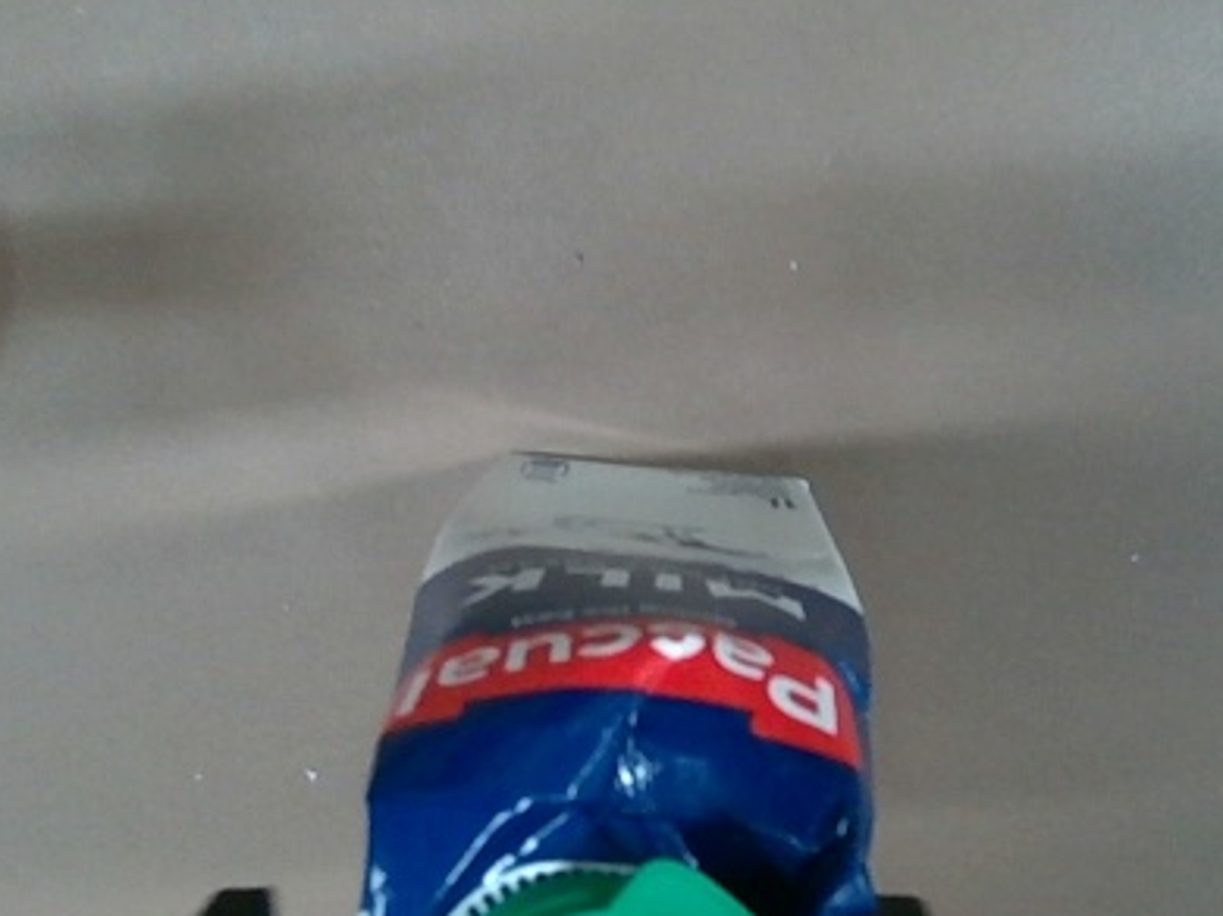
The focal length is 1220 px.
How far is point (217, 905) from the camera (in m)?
0.15
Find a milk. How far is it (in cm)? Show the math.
Location: (628, 701)
Edges: (366, 857), (868, 868)
Size in pixels = √((868 - 366)² + (868 - 857)²) = 502 px
Actual size ≈ 5.0 cm
Depth = focal length · actual size / size in pixels = 1220 · 5.0 / 502 = 12.2 cm
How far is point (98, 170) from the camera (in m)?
0.28
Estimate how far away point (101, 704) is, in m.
0.31
